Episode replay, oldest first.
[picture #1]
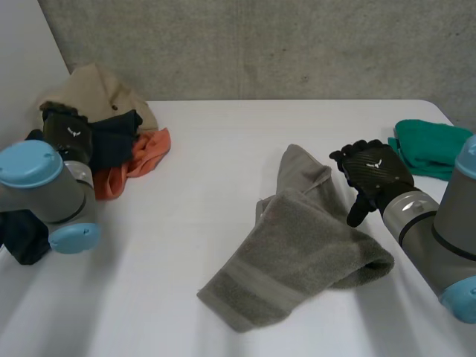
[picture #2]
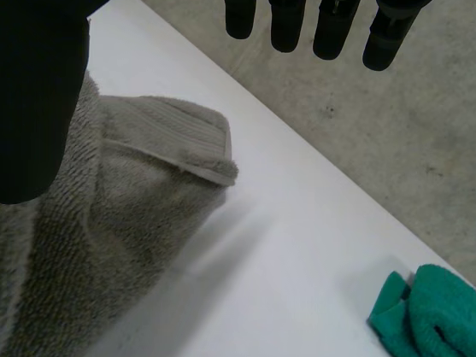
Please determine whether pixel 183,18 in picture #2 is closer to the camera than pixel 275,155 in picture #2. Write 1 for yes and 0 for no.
0

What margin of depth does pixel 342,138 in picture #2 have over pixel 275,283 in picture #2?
approx. 14.4 inches

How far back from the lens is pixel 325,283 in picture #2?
approx. 13.1 inches

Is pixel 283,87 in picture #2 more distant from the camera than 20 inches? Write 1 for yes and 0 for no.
1

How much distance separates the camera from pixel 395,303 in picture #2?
approx. 14.6 inches

